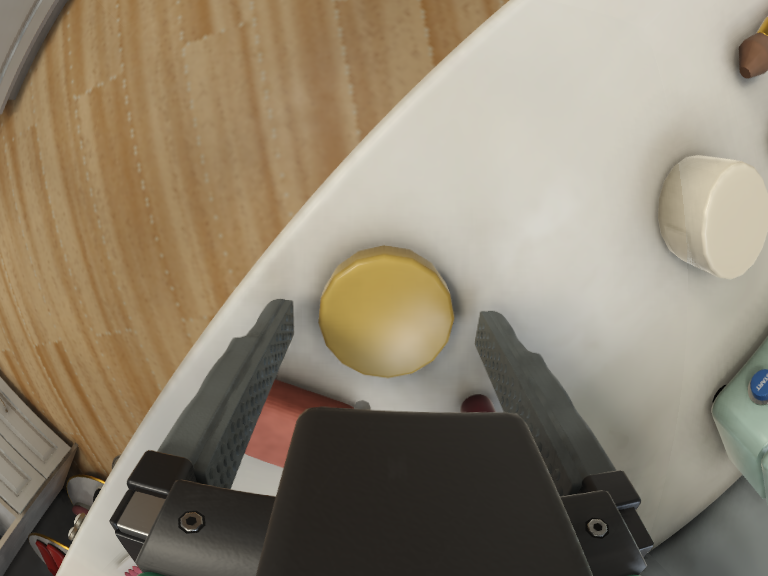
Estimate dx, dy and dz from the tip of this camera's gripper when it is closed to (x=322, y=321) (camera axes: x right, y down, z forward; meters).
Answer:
(-0.028, 0.000, 0.001)

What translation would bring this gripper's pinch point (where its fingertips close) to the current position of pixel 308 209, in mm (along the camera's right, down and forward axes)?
(-35, -51, 1)

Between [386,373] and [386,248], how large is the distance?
58mm

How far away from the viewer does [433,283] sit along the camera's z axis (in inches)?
6.42

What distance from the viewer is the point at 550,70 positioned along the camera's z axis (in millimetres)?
145

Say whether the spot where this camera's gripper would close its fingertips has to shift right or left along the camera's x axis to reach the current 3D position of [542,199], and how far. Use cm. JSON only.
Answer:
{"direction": "right", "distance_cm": 7.3}

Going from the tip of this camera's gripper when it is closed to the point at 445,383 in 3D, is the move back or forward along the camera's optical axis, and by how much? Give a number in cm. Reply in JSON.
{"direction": "forward", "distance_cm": 3.2}

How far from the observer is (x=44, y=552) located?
0.85 meters

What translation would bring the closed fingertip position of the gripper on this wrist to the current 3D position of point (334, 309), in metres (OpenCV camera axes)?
(-0.023, -0.006, -0.001)

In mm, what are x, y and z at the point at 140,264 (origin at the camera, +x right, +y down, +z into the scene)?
(-718, -69, 984)

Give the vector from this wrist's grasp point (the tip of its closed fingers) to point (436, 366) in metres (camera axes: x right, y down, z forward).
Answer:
(0.026, 0.025, 0.029)

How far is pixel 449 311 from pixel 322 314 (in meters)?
0.06

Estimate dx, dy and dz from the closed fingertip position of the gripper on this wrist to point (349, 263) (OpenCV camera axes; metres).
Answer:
(-0.016, -0.026, -0.004)

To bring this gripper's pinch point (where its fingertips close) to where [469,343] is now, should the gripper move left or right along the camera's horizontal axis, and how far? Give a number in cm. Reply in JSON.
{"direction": "right", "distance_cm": 4.2}

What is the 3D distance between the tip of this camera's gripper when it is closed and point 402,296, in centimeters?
1.4

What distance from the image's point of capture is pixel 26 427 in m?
1.08

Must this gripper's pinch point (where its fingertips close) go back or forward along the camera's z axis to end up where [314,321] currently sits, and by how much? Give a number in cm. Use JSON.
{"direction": "forward", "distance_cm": 1.9}

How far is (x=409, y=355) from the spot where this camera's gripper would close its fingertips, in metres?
0.02

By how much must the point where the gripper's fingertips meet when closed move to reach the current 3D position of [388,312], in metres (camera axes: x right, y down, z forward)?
(0.001, -0.005, 0.000)

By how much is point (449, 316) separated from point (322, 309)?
5.6 centimetres
